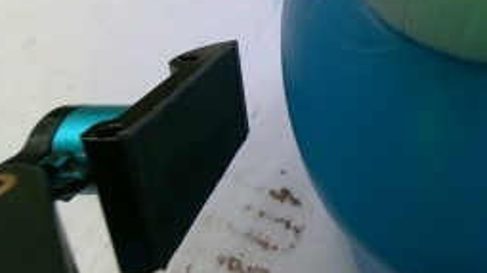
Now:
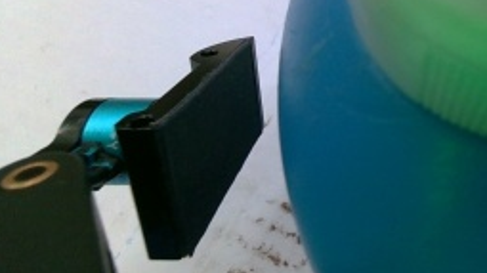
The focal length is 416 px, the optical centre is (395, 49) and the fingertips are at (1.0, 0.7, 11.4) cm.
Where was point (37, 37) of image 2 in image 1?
[20, 34]
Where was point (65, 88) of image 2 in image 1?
[50, 84]
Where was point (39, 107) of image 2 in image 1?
[24, 102]
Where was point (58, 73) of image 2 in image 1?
[42, 69]
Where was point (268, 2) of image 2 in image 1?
[253, 0]
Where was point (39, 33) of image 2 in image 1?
[22, 30]
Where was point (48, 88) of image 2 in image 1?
[33, 84]
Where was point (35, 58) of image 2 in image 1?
[19, 55]
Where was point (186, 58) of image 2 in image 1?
[167, 60]
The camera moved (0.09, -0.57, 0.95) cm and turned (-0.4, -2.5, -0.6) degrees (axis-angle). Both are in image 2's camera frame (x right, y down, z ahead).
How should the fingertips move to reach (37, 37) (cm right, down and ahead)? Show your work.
Same point in image 1: (20, 34)
Lens distortion: small
Corrected for the turn = (20, 34) rotated by (0.4, 2.5, 0.6) degrees = (52, 28)
Parallax in x = 52 − 37 = 15 px
Pixels from centre = 52 − 395 = -343 px
Depth = (focal length × move right − pixels from centre × move ahead) ÷ parallax = (416 × 0.09 − (-343) × 0.95) ÷ 15 = (37.44 − (-325.85)) ÷ 15 = 363.29 ÷ 15 = 24.2 cm
Right of the camera ≈ -21.1 cm
Down from the camera ≈ -0.7 cm
Offset = (right, down, depth) − fingertips = (-21.1, -0.7, 24.2) − (1.0, 0.7, 11.4) = (-22.1, -1.4, 12.8) cm
Is that point where the fingertips would close? no
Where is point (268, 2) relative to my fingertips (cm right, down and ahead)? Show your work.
Same point in image 1: (253, 0)
Lens distortion: small
Corrected for the turn = (253, 0) rotated by (0.4, 2.5, 0.6) degrees = (273, -4)
Parallax in y = -4 − 2 = -6 px, too small to triangulate
Depth by eye ≈ 25.3 cm
Right of the camera = (x − centre x) × depth ÷ focal length = (268 − 395) × 25.3 ÷ 416 = -7.7 cm
Down from the camera = (y − centre y) × depth ÷ focal length = (2 − 49) × 25.3 ÷ 416 = -2.9 cm
Offset = (right, down, depth) − fingertips = (-7.7, -2.9, 25.3) − (1.0, 0.7, 11.4) = (-8.7, -3.6, 13.9) cm
Is that point where the fingertips would close? no
